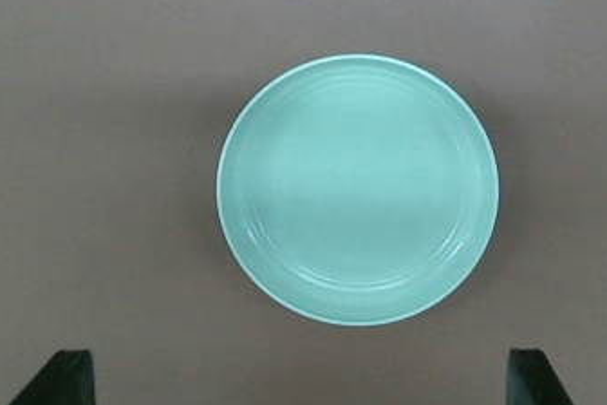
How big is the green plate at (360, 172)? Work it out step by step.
Actual span ≈ 19.6 cm
Opposite edges: (217, 189), (497, 189)
Span in the image = 497 - 217 = 280 px
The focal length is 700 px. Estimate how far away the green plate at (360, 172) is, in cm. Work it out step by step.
Depth = focal length × actual span / span in the image = 700 × 19.6 / 280 = 49.0 cm
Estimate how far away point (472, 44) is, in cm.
49.7
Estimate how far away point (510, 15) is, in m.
0.494
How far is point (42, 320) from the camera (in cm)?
53.8
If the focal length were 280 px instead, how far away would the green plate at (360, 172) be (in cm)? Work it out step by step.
Depth = focal length × actual span / span in the image = 280 × 19.6 / 280 = 19.6 cm
